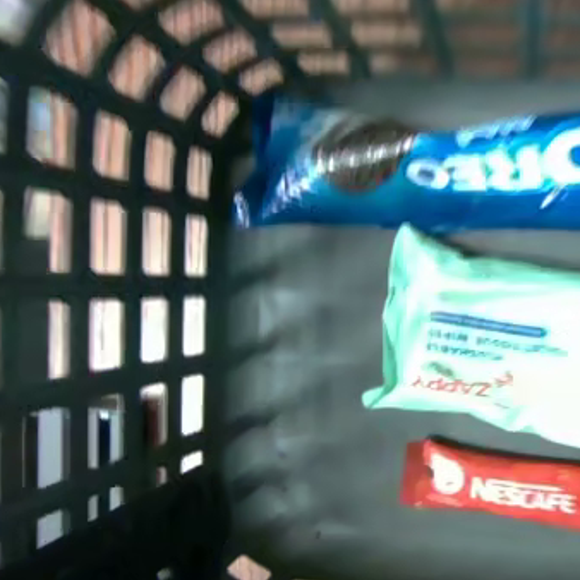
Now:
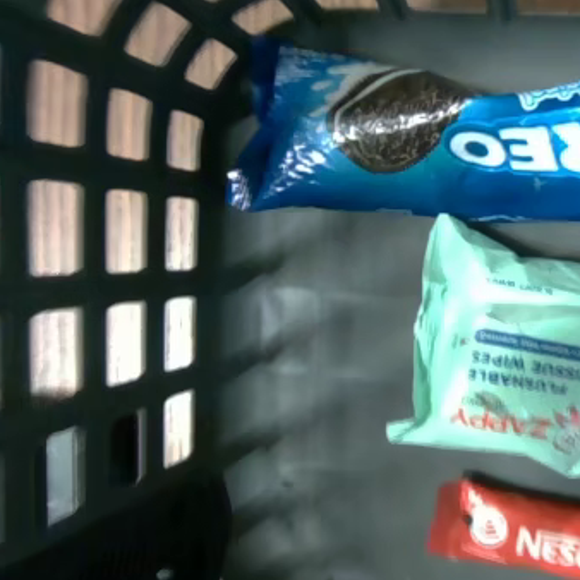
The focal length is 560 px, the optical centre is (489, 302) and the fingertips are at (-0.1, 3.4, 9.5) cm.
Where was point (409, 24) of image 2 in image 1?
[374, 81]
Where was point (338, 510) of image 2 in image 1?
[325, 473]
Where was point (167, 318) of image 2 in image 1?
[185, 312]
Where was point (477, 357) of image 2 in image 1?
[432, 333]
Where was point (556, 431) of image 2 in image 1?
[495, 391]
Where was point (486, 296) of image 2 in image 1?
[439, 286]
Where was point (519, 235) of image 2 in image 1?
[463, 241]
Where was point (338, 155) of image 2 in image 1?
[321, 183]
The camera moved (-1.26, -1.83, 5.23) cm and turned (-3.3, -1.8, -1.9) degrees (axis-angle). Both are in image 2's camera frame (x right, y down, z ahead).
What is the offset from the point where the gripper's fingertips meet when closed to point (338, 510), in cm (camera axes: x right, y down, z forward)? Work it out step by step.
Same point in image 1: (325, 473)
Lens distortion: small
Corrected for the turn = (325, 473) rotated by (3.3, 1.8, 1.9) degrees = (341, 432)
Disparity in y = 432 - 510 = -78 px
Pixels from centre = 432 - 302 = 130 px
Depth = (focal length × move down - pixels from centre × move ahead) / disparity = (560 × (-1.83) - 130 × 5.23) / (-78) = (-1024.8 - 679.9) / (-78) = -1704.7 / (-78) = 21.9 cm
Right of the camera = (x - centre x) × depth / focal length = (338 - 489) × 21.9 / 560 = -5.9 cm
Down from the camera = (y - centre y) × depth / focal length = (510 - 302) × 21.9 / 560 = 8.1 cm
Offset = (right, down, depth) - fingertips = (-5.9, 8.1, 21.9) - (-0.1, 3.4, 9.5) = (-5.8, 4.7, 12.4) cm
Is that point where the fingertips would close? no
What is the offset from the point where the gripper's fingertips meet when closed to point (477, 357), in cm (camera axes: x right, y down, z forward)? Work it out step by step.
Same point in image 1: (432, 333)
Lens distortion: small
Corrected for the turn = (432, 333) rotated by (3.3, 1.8, 1.9) degrees = (449, 299)
Disparity in y = 299 - 357 = -58 px
Pixels from centre = 299 - 302 = -3 px
Depth = (focal length × move down - pixels from centre × move ahead) / disparity = (560 × (-1.83) - (-3) × 5.23) / (-58) = (-1024.8 - (-15.69)) / (-58) = -1009.11 / (-58) = 17.4 cm
Right of the camera = (x - centre x) × depth / focal length = (477 - 489) × 17.4 / 560 = -0.4 cm
Down from the camera = (y - centre y) × depth / focal length = (357 - 302) × 17.4 / 560 = 1.7 cm
Offset = (right, down, depth) - fingertips = (-0.4, 1.7, 17.4) - (-0.1, 3.4, 9.5) = (-0.3, -1.7, 7.9) cm
Is that point where the fingertips would close? no
